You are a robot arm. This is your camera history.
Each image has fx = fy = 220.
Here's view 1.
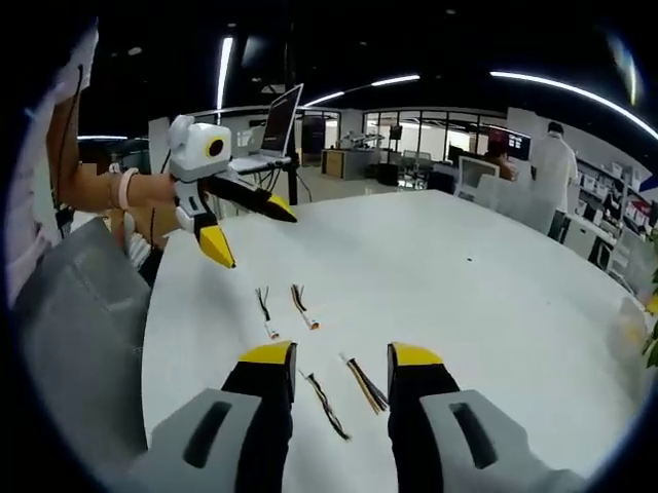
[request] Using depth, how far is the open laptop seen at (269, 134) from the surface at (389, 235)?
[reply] 0.59 m.
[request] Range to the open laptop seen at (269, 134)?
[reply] 0.71 m.
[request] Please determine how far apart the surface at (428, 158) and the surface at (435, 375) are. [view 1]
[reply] 5.86 m.
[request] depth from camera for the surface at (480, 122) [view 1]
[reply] 3.85 m.
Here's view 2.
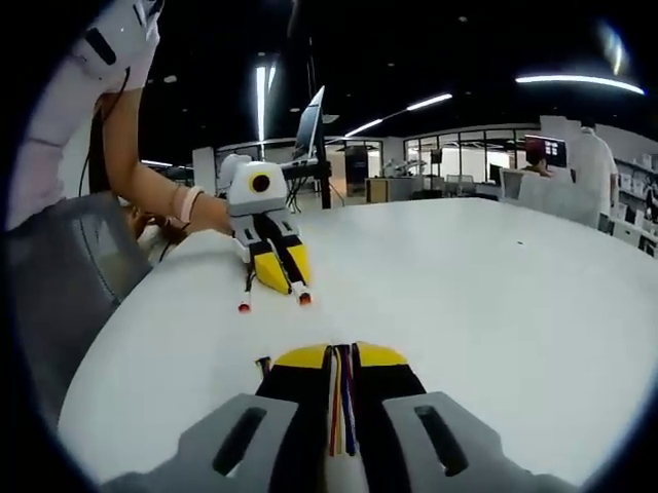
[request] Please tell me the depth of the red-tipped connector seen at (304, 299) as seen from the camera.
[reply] 0.19 m.
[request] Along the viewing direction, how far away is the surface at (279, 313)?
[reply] 0.17 m.
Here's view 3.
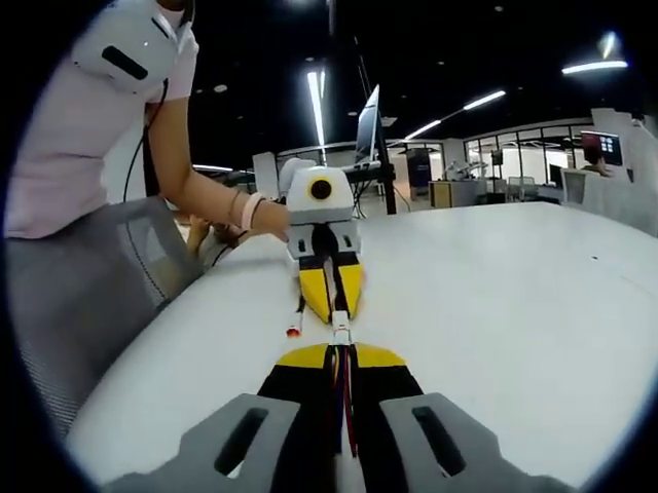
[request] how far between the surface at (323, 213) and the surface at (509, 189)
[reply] 5.64 m.
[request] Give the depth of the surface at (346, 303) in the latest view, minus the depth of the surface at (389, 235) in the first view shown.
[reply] -0.34 m.
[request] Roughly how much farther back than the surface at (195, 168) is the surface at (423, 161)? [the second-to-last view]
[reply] 0.74 m.
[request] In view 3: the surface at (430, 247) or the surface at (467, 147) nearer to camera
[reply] The surface at (430, 247).
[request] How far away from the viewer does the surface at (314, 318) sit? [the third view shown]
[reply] 0.18 m.
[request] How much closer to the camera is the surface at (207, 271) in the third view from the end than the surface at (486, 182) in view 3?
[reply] 3.75 m.
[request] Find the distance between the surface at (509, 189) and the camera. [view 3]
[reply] 3.80 m.
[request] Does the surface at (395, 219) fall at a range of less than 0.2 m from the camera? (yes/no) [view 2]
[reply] No.
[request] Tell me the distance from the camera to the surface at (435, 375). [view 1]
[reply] 0.07 m.
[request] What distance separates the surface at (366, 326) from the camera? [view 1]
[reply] 0.26 m.
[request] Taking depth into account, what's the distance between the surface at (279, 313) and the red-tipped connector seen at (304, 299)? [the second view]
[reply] 0.03 m.
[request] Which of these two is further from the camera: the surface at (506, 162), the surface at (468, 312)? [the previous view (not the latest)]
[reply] The surface at (506, 162).
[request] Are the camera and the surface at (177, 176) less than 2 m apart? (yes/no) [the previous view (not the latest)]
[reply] No.
